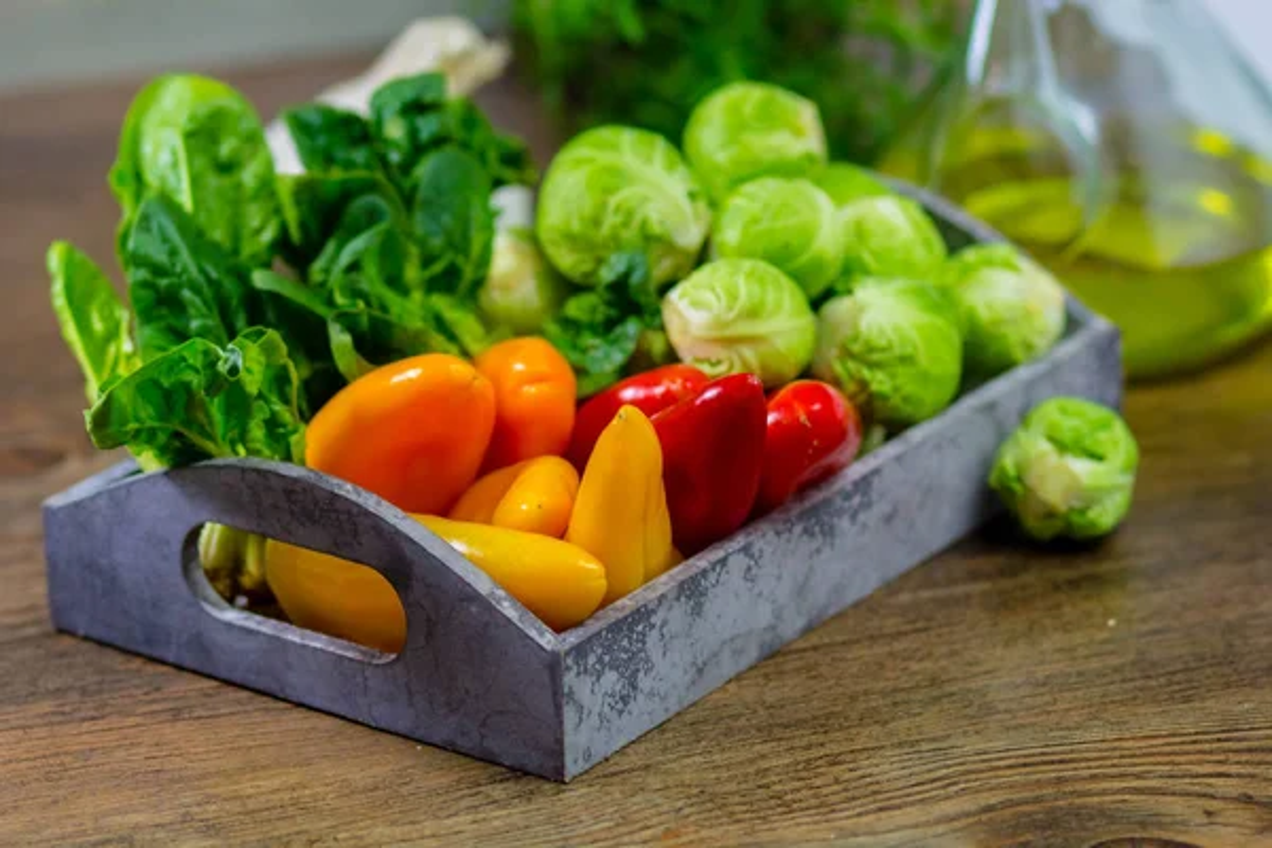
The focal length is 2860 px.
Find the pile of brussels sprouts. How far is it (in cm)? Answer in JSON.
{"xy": [789, 268], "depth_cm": 79.2}
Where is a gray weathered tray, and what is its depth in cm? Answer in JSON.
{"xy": [486, 630], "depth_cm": 67.8}
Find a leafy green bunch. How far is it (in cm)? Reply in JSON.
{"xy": [257, 227], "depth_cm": 78.6}
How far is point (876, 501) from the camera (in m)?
0.773
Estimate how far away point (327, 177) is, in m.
0.790
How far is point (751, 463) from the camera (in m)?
0.720
